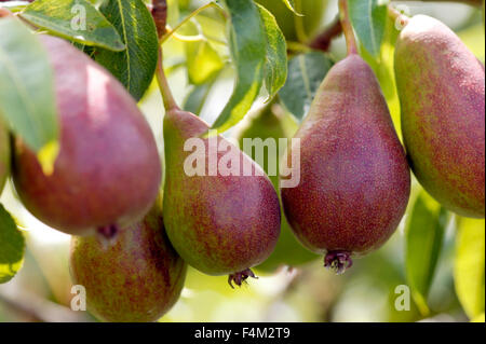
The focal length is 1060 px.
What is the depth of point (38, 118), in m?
0.358
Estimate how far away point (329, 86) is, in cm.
49.2
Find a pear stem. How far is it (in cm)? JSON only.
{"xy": [164, 85], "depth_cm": 50.4}
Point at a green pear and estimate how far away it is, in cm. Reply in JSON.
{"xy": [216, 201], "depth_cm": 44.6}
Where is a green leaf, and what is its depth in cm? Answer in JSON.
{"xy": [423, 246], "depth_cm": 60.4}
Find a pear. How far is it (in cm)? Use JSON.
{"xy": [346, 167], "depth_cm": 45.8}
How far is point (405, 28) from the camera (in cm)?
50.0
